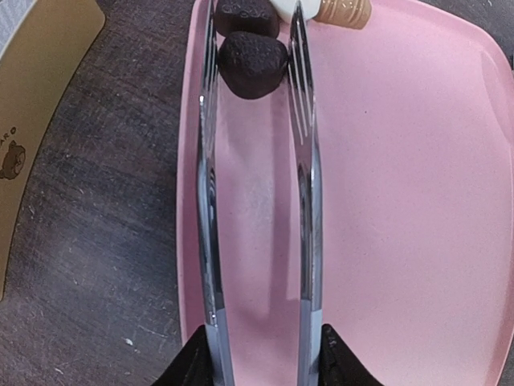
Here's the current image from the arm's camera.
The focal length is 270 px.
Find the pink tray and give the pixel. x=401, y=201
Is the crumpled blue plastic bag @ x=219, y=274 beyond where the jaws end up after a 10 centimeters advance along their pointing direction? I'd need a view that shows the crumpled blue plastic bag, and this one doesn't.
